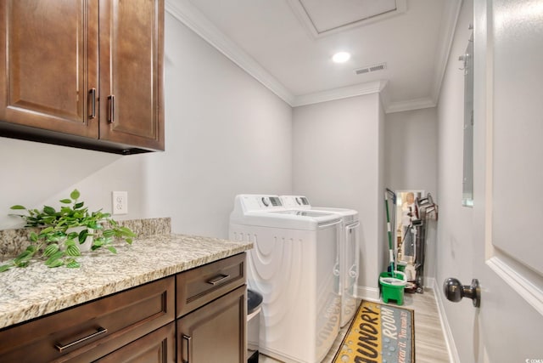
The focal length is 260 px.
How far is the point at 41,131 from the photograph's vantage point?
0.95 metres

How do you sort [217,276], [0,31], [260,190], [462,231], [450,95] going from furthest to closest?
1. [260,190]
2. [450,95]
3. [462,231]
4. [217,276]
5. [0,31]

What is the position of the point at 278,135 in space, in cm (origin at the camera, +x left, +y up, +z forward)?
(-8, 54, 307)

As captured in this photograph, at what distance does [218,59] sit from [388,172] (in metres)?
2.68

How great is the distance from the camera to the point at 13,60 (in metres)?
0.81

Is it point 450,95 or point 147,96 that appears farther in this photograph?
point 450,95

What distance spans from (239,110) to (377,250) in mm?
2151

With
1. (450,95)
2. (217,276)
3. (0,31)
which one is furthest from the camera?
(450,95)

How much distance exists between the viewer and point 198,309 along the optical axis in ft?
3.39

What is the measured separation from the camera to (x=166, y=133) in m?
1.65

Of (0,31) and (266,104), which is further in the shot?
(266,104)

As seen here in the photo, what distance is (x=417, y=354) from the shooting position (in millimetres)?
1969

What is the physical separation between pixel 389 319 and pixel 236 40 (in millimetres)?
2864

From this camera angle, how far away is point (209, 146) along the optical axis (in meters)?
2.01

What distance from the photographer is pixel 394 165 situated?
358 centimetres

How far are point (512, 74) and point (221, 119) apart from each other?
191 centimetres

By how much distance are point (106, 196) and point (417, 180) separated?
348 centimetres

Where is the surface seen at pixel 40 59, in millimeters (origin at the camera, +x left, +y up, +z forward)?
(774, 406, 875)

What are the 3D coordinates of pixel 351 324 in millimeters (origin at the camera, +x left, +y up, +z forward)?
(-735, -1307, 2395)

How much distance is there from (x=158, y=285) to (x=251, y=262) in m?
1.18

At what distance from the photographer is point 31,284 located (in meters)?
0.72

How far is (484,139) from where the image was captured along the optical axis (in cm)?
59
